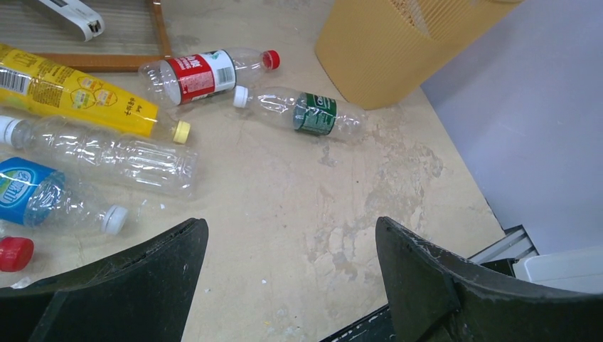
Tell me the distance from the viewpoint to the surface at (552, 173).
60.1 cm
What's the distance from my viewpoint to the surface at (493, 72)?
65.6 cm
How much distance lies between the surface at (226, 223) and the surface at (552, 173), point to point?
62.9 cm
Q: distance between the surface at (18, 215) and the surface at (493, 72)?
81.7 cm
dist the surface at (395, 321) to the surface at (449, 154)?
64.2 cm
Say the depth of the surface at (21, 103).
33.9 cm
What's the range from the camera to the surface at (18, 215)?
29.3 cm
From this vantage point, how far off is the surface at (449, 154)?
68.4 cm
